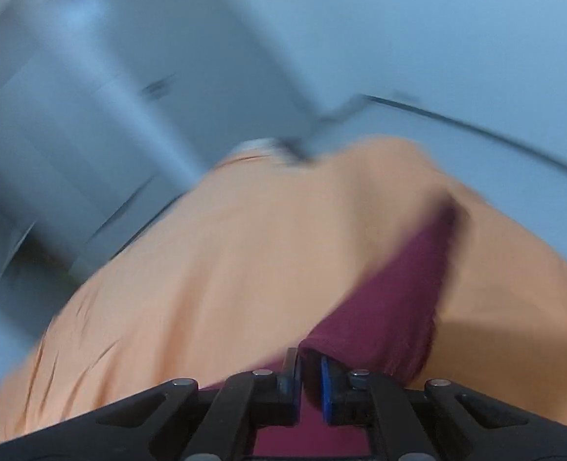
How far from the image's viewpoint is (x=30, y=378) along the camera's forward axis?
50.79 inches

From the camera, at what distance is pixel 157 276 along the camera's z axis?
968 millimetres

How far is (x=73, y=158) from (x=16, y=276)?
134.2cm

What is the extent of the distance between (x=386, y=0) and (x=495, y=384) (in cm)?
168.5

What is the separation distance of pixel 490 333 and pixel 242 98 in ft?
7.936

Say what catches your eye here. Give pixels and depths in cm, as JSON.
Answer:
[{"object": "dark red sleeve", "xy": [397, 304], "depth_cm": 13.6}, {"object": "orange bedspread", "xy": [209, 285], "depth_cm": 42.5}]

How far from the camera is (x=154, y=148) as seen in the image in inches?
94.22

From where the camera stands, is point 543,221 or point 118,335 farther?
point 543,221

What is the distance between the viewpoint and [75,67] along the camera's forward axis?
6.676 feet

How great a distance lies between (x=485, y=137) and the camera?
1.491 metres

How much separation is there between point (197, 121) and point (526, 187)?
2005mm

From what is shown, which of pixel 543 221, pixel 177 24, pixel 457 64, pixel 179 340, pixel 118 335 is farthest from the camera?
pixel 177 24

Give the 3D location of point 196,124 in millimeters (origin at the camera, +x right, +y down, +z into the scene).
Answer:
(-590, -725, 2403)

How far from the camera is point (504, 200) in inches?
47.17

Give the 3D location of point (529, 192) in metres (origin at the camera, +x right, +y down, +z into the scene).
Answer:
(0.893, -0.164, 1.138)

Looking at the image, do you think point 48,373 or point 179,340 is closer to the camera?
point 179,340

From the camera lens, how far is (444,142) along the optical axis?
164.6 centimetres

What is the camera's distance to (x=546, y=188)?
109.8 centimetres
